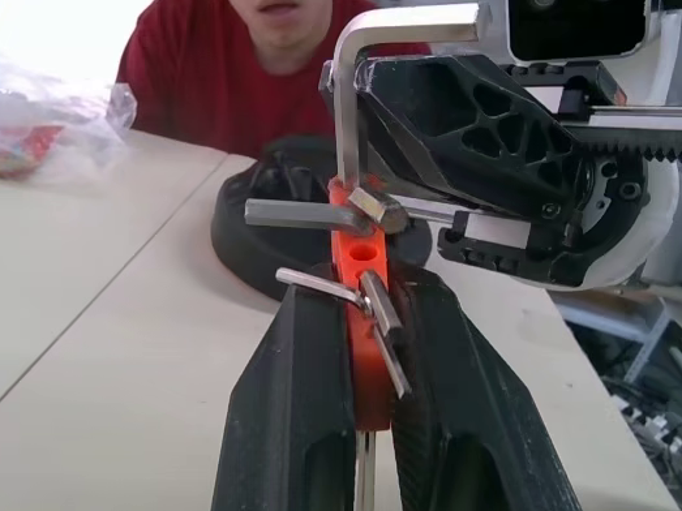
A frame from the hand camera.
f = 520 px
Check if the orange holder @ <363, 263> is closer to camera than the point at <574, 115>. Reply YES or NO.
YES.

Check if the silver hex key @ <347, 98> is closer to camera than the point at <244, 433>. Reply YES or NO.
NO.

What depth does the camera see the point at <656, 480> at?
33.8 cm.

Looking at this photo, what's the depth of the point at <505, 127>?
10.5 cm.

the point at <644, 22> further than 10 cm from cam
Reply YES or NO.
YES.

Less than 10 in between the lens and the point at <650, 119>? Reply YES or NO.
YES.

